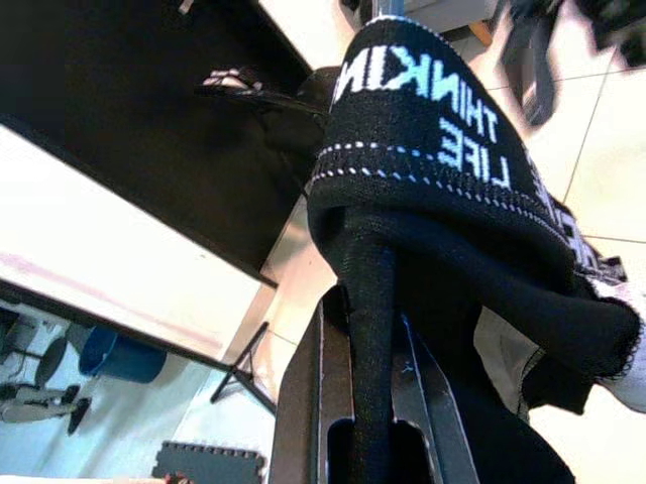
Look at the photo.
Input: Estimate the real-world distance between pixel [42, 146] and pixel [148, 263]. No need to be exact.
Output: Straight line: 40 cm.
Input: What is the depth value of pixel [148, 263]? No need to be exact.
Output: Approximately 119 cm.
Input: Which one is less deep in the scene, pixel [156, 301] or pixel [354, 378]?
Output: Pixel [354, 378] sits closer.
Input: Camera distance of pixel [42, 146]? No need to be exact.
Output: It's 100 cm away.
Input: how far apart pixel [156, 301] and pixel [386, 276]
No need to be exact.
Output: Best guess: 126 cm.
Input: What's the straight distance from pixel [81, 228] over to pixel [354, 378]? No need to be exact.
Output: roughly 119 cm
